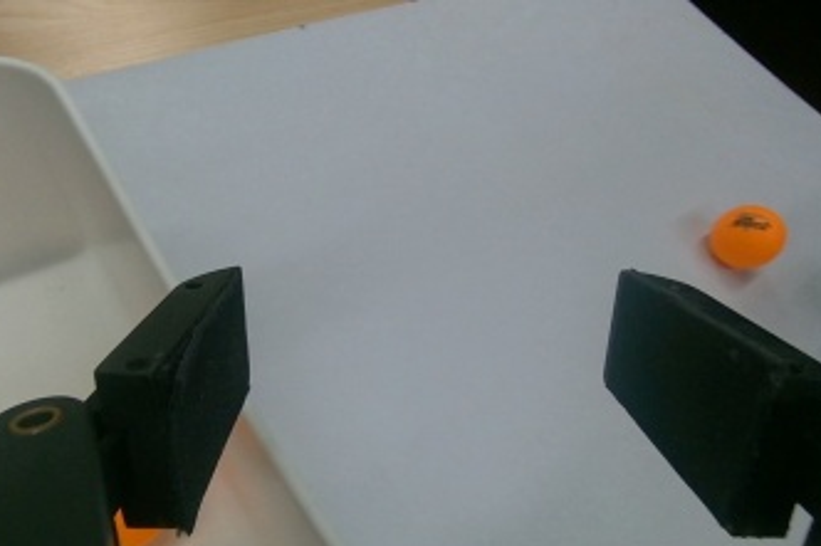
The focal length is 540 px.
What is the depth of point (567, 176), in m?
0.355
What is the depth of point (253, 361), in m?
0.245
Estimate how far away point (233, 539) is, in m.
0.203
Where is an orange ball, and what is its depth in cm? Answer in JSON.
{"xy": [750, 231], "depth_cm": 32.4}
